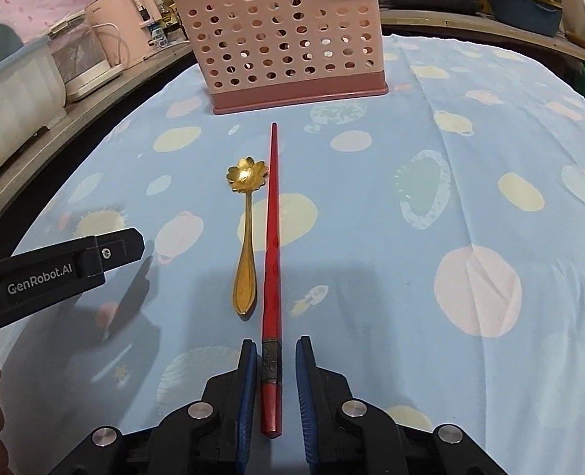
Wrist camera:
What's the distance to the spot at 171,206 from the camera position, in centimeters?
21.5 cm.
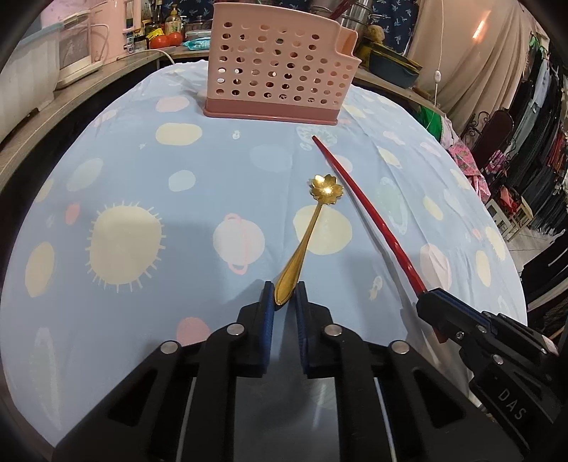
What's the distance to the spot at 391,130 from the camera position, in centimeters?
32.7 cm.
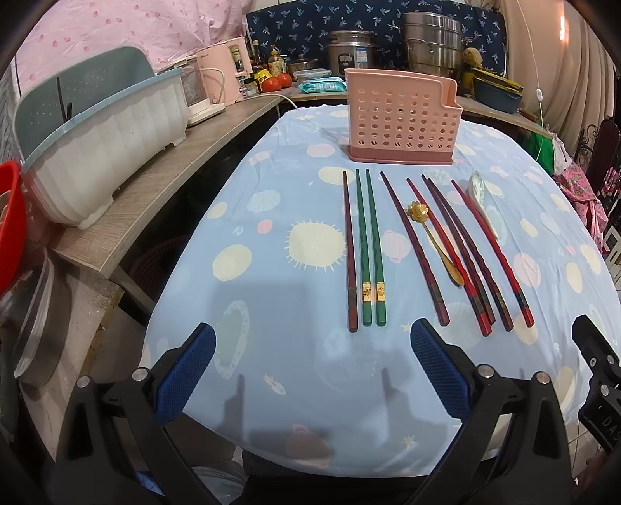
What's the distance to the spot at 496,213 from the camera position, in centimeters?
25.5 cm.
